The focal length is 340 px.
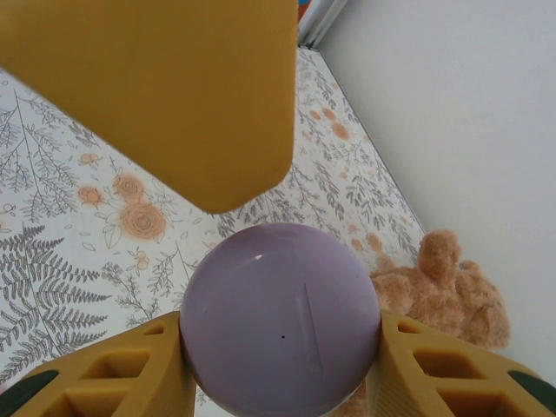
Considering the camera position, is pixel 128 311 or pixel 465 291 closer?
pixel 128 311

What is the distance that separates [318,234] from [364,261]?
0.420 m

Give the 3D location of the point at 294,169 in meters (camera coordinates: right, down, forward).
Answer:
(0.023, -0.056, 0.510)

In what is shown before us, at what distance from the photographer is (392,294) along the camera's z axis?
33.9cm

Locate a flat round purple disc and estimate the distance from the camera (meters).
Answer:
(278,287), 0.077 meters

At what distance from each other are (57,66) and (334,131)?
595 millimetres

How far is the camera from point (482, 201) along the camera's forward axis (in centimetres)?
55.9

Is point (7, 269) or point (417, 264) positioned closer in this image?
point (7, 269)

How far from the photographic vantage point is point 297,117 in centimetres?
58.3

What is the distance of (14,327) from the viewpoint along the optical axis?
0.848ft

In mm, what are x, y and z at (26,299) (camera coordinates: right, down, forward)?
(-202, 73, 271)

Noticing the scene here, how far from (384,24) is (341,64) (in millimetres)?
124

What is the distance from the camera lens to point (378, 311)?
0.084m

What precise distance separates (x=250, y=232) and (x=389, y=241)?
48.5cm

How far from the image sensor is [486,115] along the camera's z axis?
1.788 feet

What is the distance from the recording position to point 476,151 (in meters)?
0.561

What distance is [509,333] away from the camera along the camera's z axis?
0.407 m

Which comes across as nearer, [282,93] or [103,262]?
[282,93]
